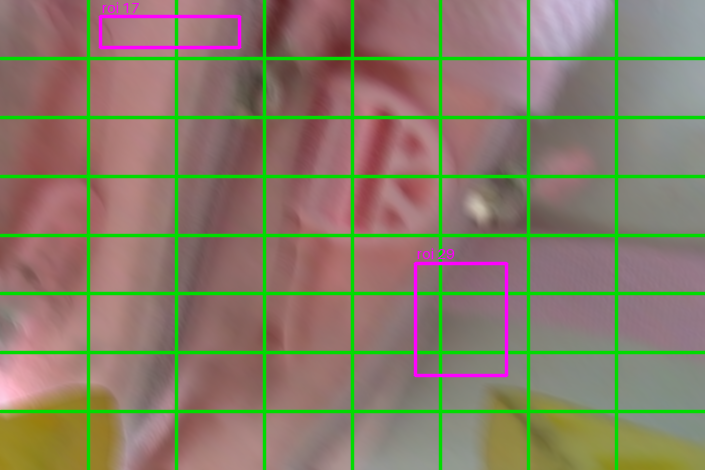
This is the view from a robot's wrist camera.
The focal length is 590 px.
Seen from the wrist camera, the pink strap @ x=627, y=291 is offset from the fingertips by 8.5 cm to the right.
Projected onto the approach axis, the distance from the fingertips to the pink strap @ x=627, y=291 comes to 5.9 cm.
